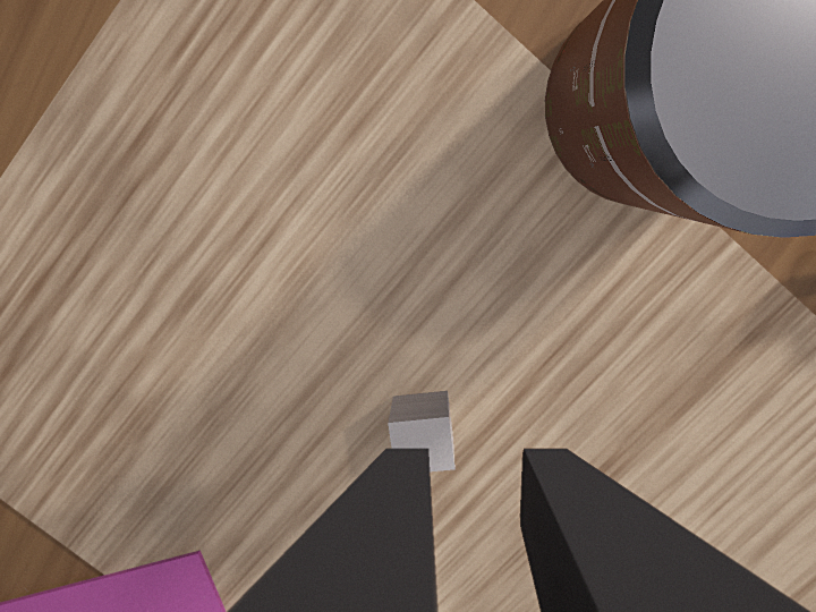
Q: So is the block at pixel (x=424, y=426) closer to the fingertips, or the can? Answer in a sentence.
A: The can, it's closer.
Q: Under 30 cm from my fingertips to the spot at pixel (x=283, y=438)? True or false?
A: True.
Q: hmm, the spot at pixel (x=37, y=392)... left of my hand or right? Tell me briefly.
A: Left, no doubt.
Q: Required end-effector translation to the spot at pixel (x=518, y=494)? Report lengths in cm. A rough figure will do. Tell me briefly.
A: Approximately 3 cm right, 9 cm down and 15 cm forward.
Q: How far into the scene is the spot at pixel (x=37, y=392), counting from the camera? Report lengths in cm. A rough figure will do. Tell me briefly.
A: About 27 cm.
